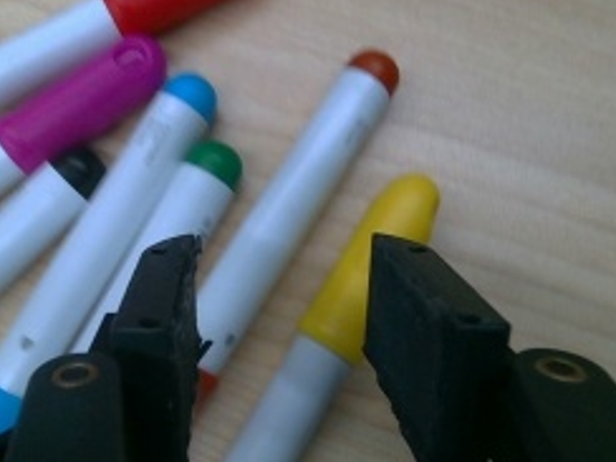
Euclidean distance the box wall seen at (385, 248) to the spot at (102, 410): Box wall not found.
the spot at (56, 130) depth (from camera): 133 millimetres.
the spot at (478, 261) rearward offset from the spot at (475, 319): 73 millimetres.
